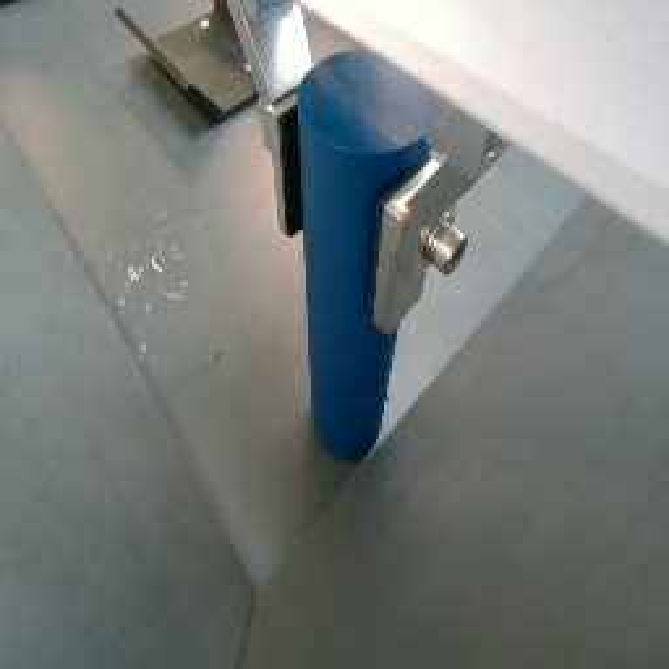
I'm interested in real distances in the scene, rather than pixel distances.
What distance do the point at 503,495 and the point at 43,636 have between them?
158mm

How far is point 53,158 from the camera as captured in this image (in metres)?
0.326

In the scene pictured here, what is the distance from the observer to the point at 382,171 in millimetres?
112

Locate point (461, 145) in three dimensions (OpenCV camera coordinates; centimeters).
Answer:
(3.2, -3.3, 9.5)

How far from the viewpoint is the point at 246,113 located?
1.177 feet

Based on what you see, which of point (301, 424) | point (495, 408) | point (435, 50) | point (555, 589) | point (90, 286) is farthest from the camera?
point (90, 286)

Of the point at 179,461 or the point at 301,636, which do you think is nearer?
the point at 301,636

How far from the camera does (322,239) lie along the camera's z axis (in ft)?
0.432

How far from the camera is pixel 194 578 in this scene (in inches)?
6.79

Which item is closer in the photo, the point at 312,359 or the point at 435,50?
the point at 435,50

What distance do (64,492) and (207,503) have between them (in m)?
0.064

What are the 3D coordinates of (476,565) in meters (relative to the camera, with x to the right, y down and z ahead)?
(0.049, 0.057, 0.134)

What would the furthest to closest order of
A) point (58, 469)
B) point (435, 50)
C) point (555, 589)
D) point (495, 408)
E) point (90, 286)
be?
point (90, 286) → point (495, 408) → point (58, 469) → point (555, 589) → point (435, 50)

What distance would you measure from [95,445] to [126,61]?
32.4 centimetres

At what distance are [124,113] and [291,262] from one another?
0.649 feet

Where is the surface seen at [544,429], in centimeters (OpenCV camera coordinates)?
(8.6, 2.8, 16.1)

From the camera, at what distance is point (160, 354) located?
0.826ft

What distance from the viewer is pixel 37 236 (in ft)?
0.843

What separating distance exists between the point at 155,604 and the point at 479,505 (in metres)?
0.127

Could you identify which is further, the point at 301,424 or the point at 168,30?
the point at 168,30

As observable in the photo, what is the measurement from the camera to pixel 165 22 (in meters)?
0.422

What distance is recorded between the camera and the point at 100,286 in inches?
10.74

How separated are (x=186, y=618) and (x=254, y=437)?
83 millimetres
